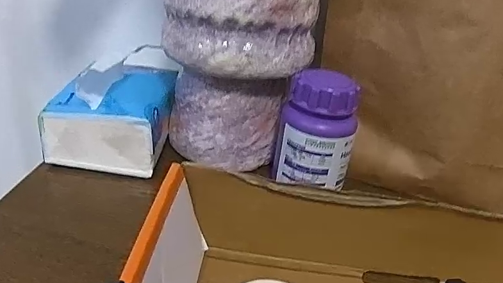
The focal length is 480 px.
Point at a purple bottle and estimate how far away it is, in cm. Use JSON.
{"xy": [321, 129], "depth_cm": 37.6}
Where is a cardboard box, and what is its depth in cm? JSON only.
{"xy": [392, 226], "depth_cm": 31.2}
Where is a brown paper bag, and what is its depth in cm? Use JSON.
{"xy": [437, 46], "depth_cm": 37.8}
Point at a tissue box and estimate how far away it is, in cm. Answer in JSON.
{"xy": [107, 129], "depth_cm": 37.6}
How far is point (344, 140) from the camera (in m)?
0.383
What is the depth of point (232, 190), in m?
0.301
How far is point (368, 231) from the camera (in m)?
0.314
